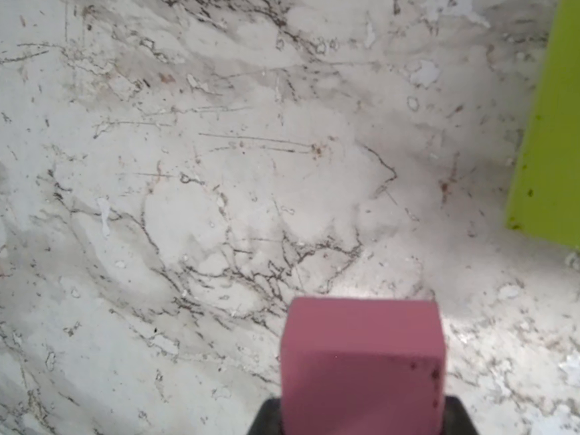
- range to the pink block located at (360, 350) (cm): 7.8
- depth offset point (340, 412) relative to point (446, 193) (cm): -5.5
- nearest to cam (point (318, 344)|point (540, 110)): point (318, 344)
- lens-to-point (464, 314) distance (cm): 14.4
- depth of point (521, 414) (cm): 14.3
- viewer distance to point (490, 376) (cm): 14.5
